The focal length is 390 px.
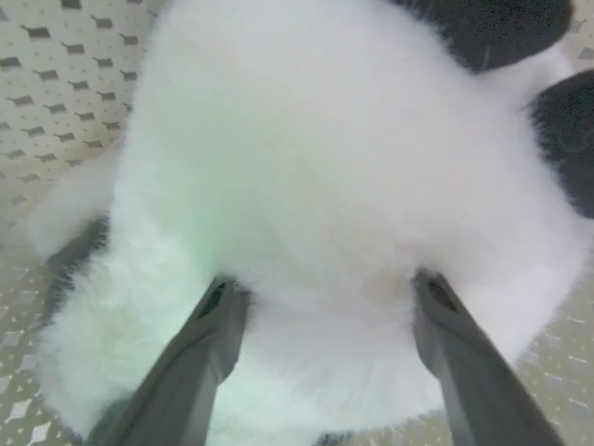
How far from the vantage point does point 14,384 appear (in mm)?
169

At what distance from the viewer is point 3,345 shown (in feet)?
0.576

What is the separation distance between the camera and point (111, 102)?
22.3 centimetres

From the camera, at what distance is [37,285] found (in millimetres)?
204

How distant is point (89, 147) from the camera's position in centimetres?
23.2

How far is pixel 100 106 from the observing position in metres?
0.221

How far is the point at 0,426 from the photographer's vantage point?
15.5 cm
